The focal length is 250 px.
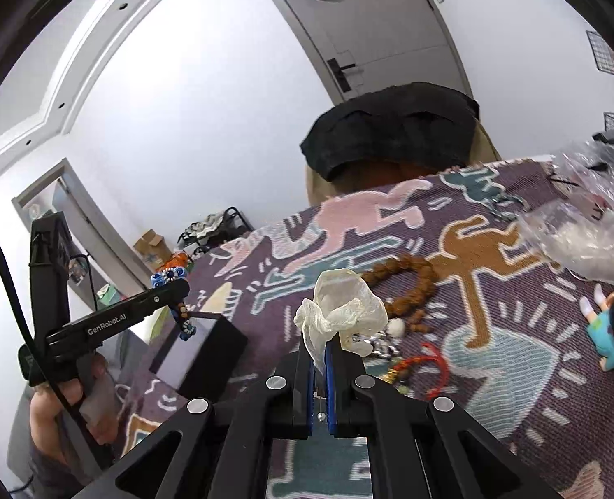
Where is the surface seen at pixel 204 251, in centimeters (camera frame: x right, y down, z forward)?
(-87.9, 0.9, 206.1)

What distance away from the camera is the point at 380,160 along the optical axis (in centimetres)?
60.4

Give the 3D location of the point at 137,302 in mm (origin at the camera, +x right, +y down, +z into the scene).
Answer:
(-129, 38, 158)

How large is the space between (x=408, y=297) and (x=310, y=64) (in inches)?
61.40

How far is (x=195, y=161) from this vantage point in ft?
5.791

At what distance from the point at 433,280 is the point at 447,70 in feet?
5.237

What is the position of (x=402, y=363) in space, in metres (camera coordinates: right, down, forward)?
(0.082, 0.098, 0.193)

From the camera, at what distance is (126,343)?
1225mm

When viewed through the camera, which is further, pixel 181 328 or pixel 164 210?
pixel 164 210

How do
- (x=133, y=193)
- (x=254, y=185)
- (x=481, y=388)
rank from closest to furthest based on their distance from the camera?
(x=481, y=388)
(x=254, y=185)
(x=133, y=193)

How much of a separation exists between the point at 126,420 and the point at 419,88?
3.164 feet

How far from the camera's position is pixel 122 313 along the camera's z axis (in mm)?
141

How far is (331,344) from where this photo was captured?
0.107 metres

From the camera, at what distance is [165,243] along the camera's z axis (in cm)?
238.4

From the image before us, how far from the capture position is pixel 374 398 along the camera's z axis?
0.068 meters

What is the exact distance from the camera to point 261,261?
0.482m

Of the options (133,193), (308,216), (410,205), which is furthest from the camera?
(133,193)

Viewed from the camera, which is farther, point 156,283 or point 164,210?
point 164,210

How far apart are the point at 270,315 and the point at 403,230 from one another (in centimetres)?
22.7

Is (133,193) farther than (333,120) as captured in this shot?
Yes

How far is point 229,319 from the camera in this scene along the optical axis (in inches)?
15.08

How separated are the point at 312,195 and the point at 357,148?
17.8 cm

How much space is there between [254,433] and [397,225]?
0.357 m
